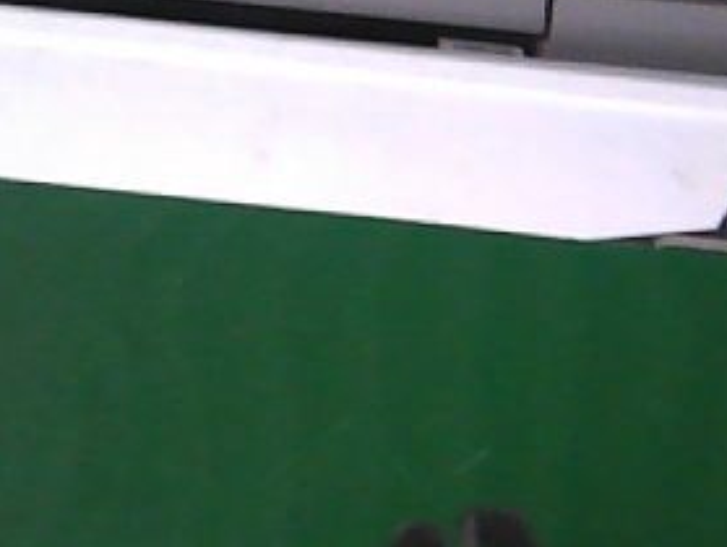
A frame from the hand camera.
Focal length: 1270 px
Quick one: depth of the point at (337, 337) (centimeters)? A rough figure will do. 36 cm
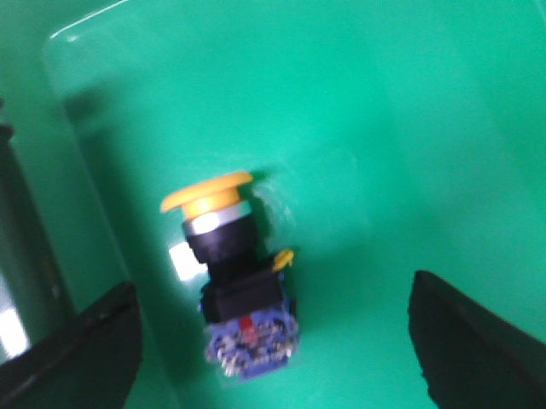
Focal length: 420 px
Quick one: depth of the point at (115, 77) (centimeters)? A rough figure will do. 20 cm
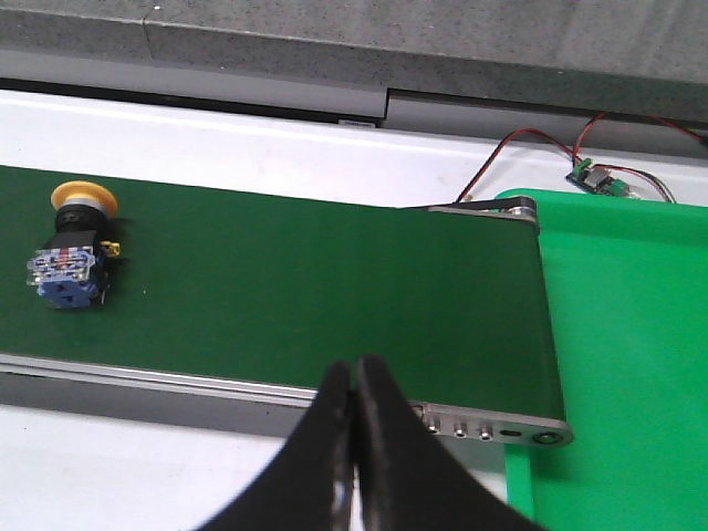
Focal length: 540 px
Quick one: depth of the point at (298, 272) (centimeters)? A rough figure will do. 35 cm
